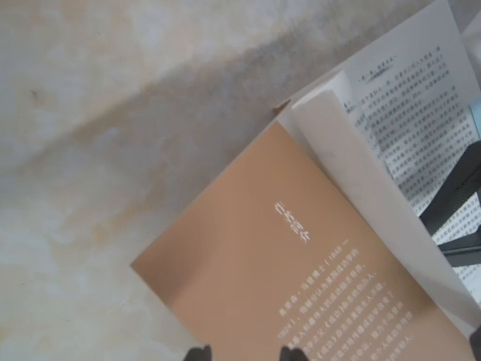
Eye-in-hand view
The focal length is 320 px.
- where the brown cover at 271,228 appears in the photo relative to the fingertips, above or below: above
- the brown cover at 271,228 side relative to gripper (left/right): right
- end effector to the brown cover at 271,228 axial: 0.036 metres
